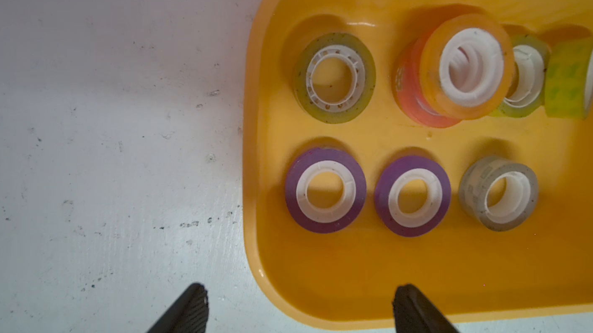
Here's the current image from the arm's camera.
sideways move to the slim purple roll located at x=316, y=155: Right: 1.2 cm
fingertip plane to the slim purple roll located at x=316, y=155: 9.5 cm
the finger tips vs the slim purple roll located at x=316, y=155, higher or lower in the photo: Lower
